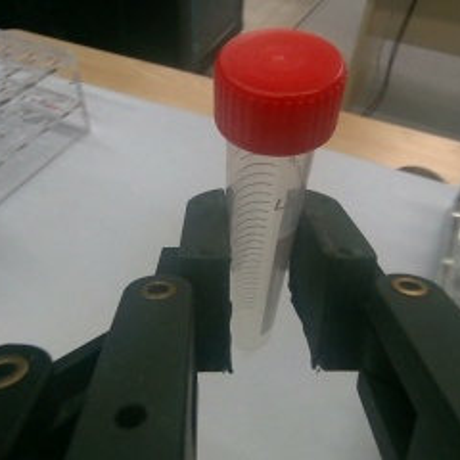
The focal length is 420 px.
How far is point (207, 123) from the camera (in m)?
0.383
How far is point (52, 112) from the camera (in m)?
0.335
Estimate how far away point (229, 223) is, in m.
0.088
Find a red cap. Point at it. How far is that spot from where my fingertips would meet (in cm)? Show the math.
Where the fingertips would meet: at (262, 254), depth: about 11.2 cm
Red cap: at (278, 85), depth: about 6.0 cm
Forward = object depth - fingertip depth = 6.0 - 11.2 = -5.2 cm
Right of the fingertips: about -0.2 cm
Down from the fingertips: about -2.7 cm
Total distance = sqrt(forward^2 + right^2 + down^2) = sqrt((-5.2)^2 + (-0.2)^2 + (-2.7)^2) = 5.9 cm
